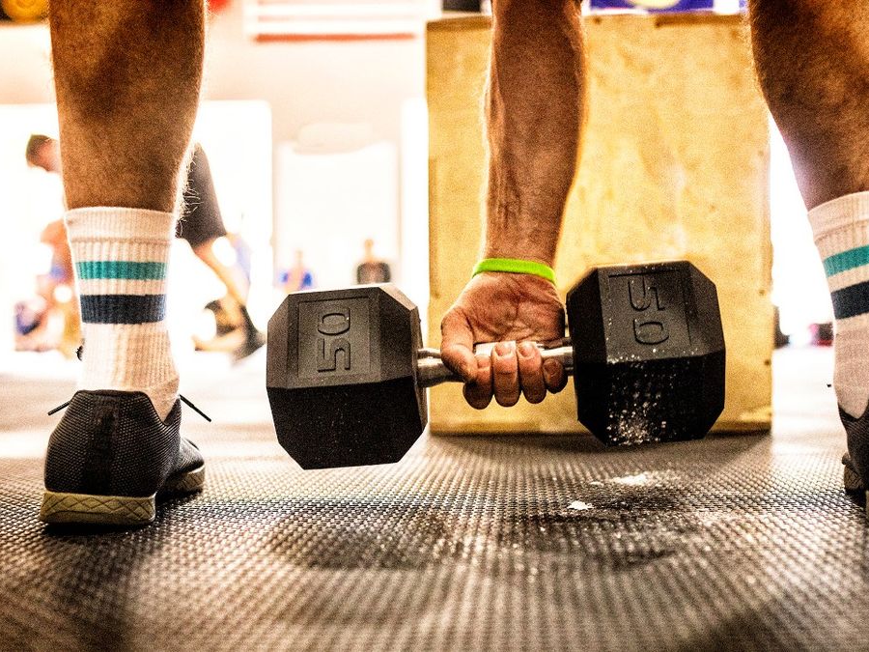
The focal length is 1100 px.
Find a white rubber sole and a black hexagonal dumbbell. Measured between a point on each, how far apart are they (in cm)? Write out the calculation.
White rubber sole: pixel (114, 503), depth: about 82.9 cm
Black hexagonal dumbbell: pixel (388, 369), depth: about 87.2 cm
Offset in the image plane: about 22.6 cm
Depth offset = 87.2 - 82.9 = 4.3 cm
Distance = sqrt(offset in the image plane^2 + depth offset^2) = sqrt(22.6^2 + 4.3^2) = 23.0 cm
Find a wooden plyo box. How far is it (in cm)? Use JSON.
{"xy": [622, 189], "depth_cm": 140.6}
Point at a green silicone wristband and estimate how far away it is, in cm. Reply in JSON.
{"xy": [516, 267], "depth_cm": 100.4}
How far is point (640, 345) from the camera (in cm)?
86.6
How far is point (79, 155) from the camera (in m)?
0.867
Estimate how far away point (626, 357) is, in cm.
86.1
